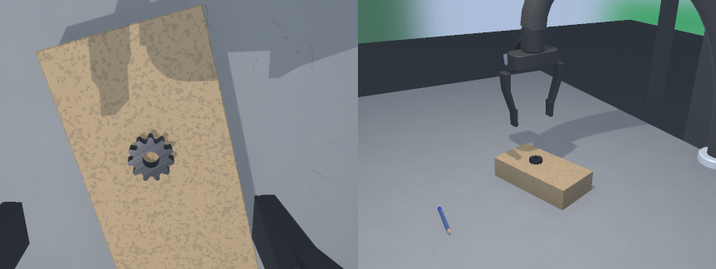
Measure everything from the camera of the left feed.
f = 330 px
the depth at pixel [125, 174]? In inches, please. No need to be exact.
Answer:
Roughly 9 in.
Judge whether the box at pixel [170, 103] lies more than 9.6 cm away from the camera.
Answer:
Yes.
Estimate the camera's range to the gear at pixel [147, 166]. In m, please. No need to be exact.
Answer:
Roughly 0.21 m.
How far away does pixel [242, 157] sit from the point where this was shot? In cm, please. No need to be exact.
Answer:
Roughly 27 cm.
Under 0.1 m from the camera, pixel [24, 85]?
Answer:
No.
